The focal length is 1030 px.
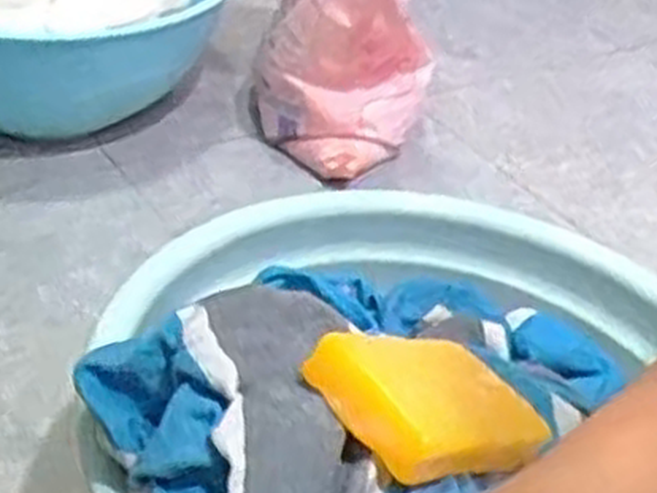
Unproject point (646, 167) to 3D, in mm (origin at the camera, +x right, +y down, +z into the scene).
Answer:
(278, -69, 939)

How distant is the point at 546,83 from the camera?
41.90 inches

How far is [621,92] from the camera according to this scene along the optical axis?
1.050 m

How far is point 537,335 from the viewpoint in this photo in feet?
1.933

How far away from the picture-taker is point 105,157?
0.861 m

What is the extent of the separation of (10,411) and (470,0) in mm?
809

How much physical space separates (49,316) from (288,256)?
0.691 feet

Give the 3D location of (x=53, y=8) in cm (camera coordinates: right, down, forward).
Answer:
(-24.1, -20.9, 89.4)

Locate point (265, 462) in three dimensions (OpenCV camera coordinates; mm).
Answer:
(-21, 71, 337)

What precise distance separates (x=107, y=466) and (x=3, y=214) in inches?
16.22

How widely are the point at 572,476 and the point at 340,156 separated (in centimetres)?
63.3

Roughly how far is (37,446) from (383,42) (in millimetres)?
423

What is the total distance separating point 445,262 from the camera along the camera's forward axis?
0.608 meters

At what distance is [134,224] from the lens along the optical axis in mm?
801

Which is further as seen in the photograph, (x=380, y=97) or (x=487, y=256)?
(x=380, y=97)

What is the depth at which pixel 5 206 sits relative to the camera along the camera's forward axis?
0.787m

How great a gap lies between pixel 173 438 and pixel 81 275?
0.413 meters

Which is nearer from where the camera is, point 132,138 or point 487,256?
point 487,256

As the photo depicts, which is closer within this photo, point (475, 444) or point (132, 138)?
point (475, 444)

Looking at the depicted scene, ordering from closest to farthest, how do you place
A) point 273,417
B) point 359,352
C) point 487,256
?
point 273,417 < point 359,352 < point 487,256

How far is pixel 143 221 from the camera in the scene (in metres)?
0.803

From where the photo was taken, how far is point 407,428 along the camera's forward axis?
373mm

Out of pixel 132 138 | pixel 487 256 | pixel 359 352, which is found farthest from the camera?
pixel 132 138
